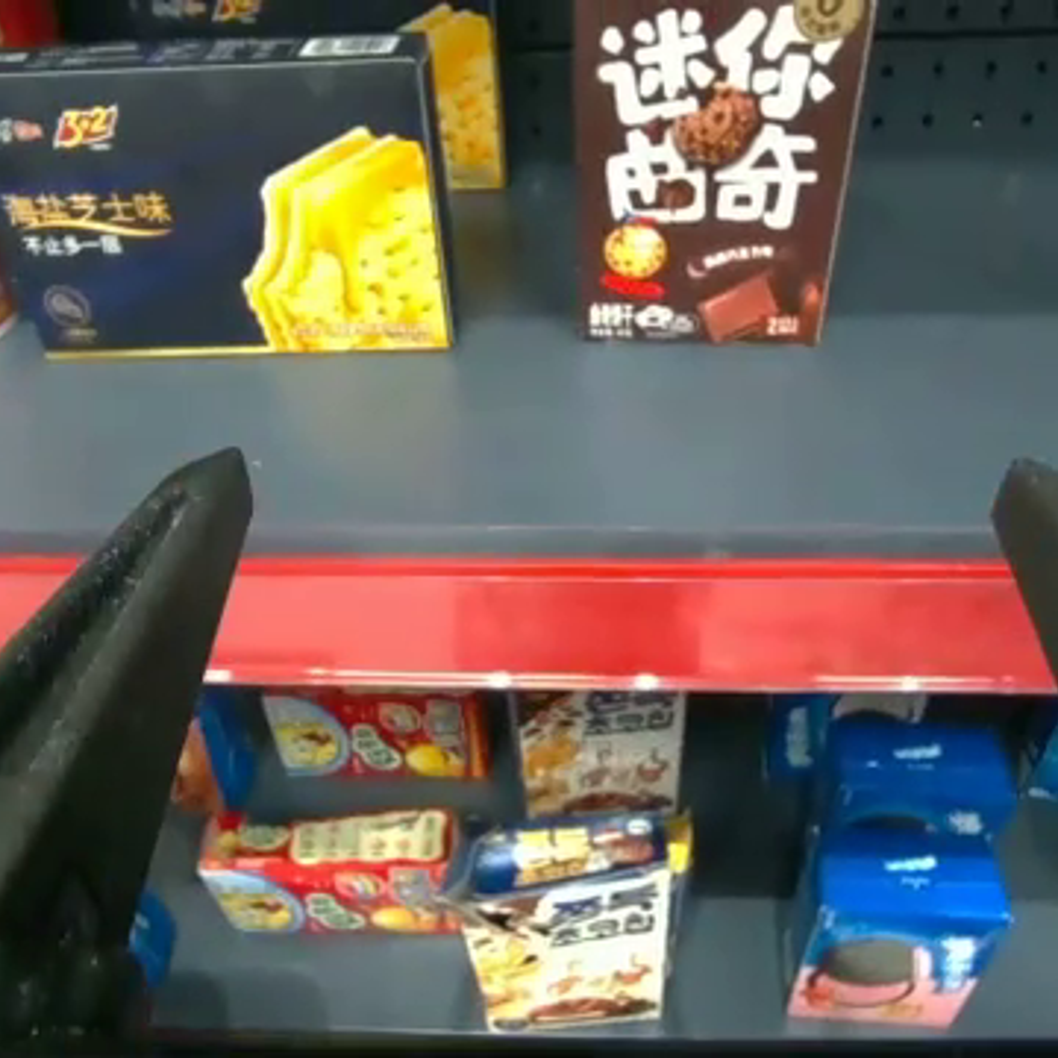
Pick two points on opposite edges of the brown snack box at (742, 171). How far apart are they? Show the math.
Actual size ≈ 8.9 cm
Edge pixels: (580, 171), (847, 171)
Size in pixels = 847 - 580 = 267 px
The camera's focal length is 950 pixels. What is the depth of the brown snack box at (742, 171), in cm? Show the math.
Distance = focal length × actual size / size in pixels = 950 × 8.9 / 267 = 31.7 cm
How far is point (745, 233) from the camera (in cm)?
32.9
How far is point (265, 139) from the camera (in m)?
0.307
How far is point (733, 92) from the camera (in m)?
0.296
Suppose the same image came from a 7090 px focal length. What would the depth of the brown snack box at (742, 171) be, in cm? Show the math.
Distance = focal length × actual size / size in pixels = 7090 × 8.9 / 267 = 236.3 cm
